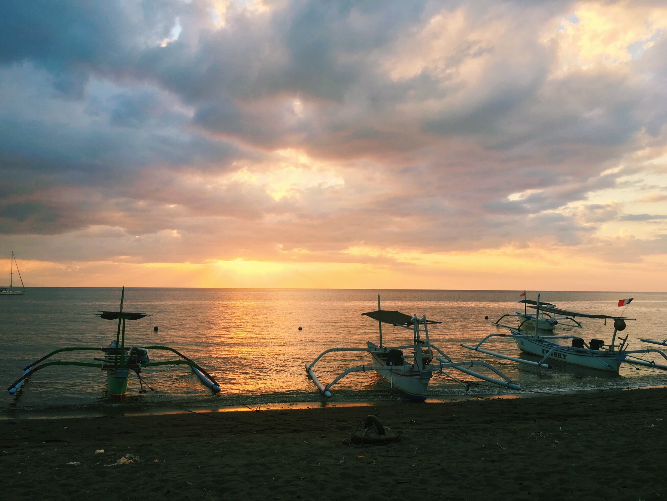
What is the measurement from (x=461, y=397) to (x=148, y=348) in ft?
56.6

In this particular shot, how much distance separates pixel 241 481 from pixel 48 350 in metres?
31.0

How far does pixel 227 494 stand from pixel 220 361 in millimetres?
20936

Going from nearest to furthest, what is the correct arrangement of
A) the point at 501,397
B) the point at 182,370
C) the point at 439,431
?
the point at 439,431 → the point at 501,397 → the point at 182,370

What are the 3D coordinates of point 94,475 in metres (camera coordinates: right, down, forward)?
(-4.88, 4.60, 7.92)

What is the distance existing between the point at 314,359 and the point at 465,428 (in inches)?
683

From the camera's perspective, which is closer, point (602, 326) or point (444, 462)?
point (444, 462)

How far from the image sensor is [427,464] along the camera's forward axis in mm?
8242

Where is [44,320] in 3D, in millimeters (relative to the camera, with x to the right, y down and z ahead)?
(-41858, 10173, 56094)

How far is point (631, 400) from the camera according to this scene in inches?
624

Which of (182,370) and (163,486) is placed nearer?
(163,486)

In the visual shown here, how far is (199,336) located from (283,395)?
2600 cm

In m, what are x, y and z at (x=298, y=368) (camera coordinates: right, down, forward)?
(-2.17, 7.39, 24.14)

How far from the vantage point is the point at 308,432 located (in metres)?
11.5

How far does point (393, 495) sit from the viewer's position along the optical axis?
6797 millimetres

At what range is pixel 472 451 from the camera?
924cm

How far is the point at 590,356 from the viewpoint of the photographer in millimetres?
23828

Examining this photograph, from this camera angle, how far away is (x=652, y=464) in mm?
7934

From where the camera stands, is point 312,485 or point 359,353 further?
point 359,353

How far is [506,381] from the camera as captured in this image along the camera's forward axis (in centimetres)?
1981

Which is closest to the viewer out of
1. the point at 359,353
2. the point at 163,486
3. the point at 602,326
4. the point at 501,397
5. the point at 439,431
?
the point at 163,486

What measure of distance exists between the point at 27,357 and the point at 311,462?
93.3ft

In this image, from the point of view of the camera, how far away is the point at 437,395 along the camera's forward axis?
17.8 m
